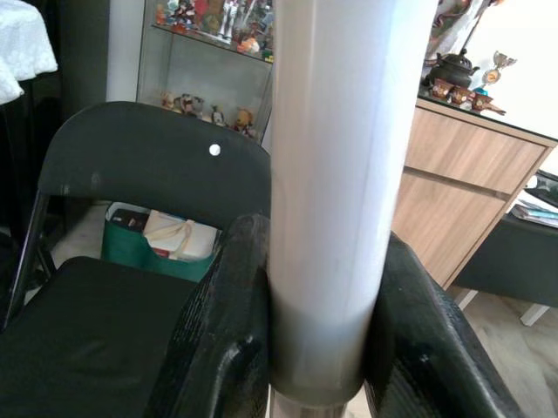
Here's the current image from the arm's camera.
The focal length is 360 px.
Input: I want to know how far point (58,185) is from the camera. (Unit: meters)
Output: It's about 0.60m away.
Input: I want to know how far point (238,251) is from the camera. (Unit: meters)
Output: It's about 0.07m away.
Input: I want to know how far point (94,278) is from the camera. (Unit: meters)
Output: It's about 0.74m away.
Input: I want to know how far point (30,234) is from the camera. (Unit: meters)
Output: It's about 0.61m away.
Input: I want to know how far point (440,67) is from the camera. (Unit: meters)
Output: It's about 0.93m away.
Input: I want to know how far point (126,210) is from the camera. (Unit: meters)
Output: It's about 1.09m away.
